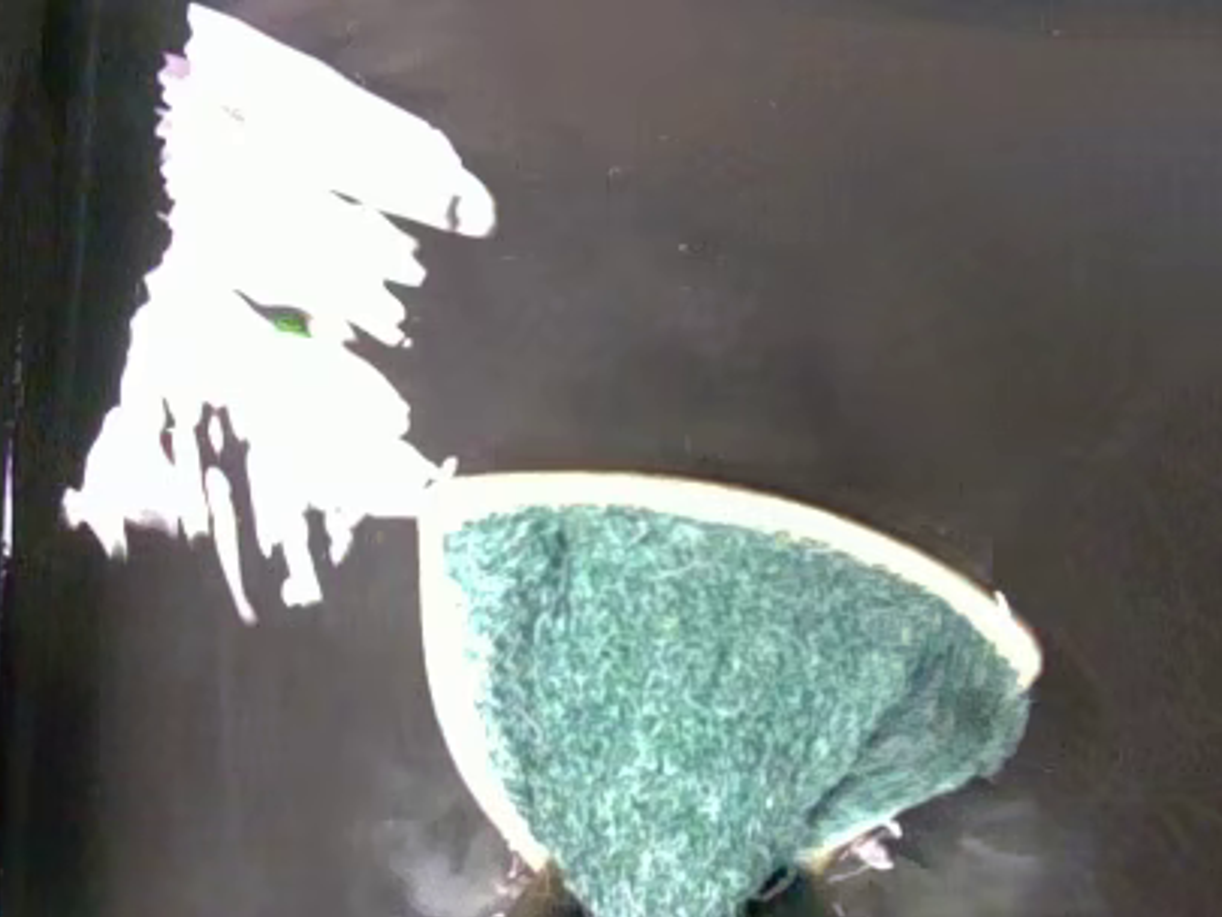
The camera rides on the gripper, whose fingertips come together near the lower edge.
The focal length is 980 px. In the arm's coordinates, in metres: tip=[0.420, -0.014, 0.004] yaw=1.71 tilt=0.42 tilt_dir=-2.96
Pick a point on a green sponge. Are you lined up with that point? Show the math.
Green sponge: at (710, 680)
Where the gripper would land: (670, 891)
Error right in the image: about 0.003 m
Error up in the image: about 0.023 m
Image right, in the arm's axes = (cos(yaw), sin(yaw)) = (cos(1.71), sin(1.71)) = (-0.139, 0.990)
Image up, in the arm's axes = (-sin(yaw), cos(yaw)) = (-0.990, -0.139)
Move = error right * image right + error up * image up = 0.003 * (-0.139, 0.990) + 0.023 * (-0.990, -0.139) = (-0.023, 0.000) m
Target = tip + move = (0.420, -0.014) + (-0.023, 0.000) = (0.397, -0.014) m
Length of the move = sqrt((-0.023)^2 + 0.000^2) = 0.023 m
Lined up (within 0.02 m)? 0.023 >= 0.02, so no
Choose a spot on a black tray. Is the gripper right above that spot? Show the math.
Black tray: at (1102, 303)
Where the gripper would land: (670, 891)
Error right in the image: about 0.045 m
Error up in the image: about 0.059 m
Image right, in the arm's axes = (cos(yaw), sin(yaw)) = (cos(1.71), sin(1.71)) = (-0.139, 0.990)
Image up, in the arm's axes = (-sin(yaw), cos(yaw)) = (-0.990, -0.139)
Move = error right * image right + error up * image up = 0.045 * (-0.139, 0.990) + 0.059 * (-0.990, -0.139) = (-0.065, 0.036) m
Target = tip + move = (0.420, -0.014) + (-0.065, 0.036) = (0.355, 0.022) m
Length of the move = sqrt((-0.065)^2 + 0.036^2) = 0.074 m
Lined up (within 0.02 m)? 0.074 >= 0.02, so no
